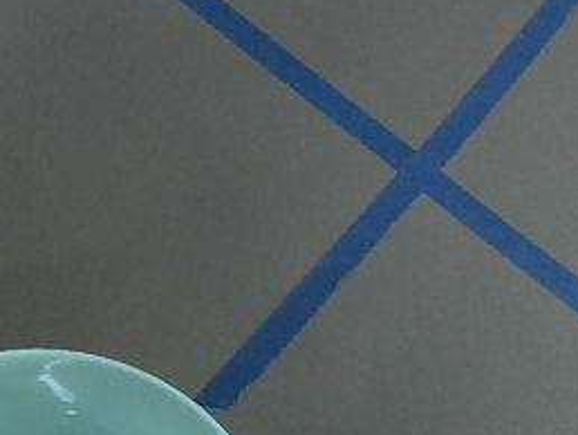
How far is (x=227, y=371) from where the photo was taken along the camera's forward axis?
0.300 metres

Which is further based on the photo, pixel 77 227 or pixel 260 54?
pixel 260 54

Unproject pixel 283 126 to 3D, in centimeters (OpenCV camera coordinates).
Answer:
(-0.2, -2.9, 33.5)

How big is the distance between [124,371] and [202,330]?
0.187 feet

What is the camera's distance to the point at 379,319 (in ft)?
1.026

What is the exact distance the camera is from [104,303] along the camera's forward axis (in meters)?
0.303

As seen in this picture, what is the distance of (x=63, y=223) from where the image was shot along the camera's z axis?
31.2cm

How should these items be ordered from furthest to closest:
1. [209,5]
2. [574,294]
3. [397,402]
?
[209,5], [574,294], [397,402]

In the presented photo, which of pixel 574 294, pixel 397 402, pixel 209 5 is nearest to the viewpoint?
pixel 397 402

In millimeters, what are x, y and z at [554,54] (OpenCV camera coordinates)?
(91, -55, 361)

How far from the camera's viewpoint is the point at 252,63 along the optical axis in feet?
1.126

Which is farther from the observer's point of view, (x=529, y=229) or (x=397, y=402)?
(x=529, y=229)

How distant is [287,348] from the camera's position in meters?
0.305

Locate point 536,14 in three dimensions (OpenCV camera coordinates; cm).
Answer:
(8.6, -7.0, 36.6)

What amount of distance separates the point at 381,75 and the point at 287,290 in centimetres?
8.4

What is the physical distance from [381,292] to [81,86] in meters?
0.115

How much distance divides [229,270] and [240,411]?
44 mm

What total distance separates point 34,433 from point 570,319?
6.49 inches

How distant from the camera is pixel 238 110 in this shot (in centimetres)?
33.5

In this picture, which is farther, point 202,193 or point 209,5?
point 209,5

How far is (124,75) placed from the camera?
335 millimetres

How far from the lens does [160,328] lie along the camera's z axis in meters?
0.302

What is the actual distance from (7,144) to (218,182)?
2.60 inches
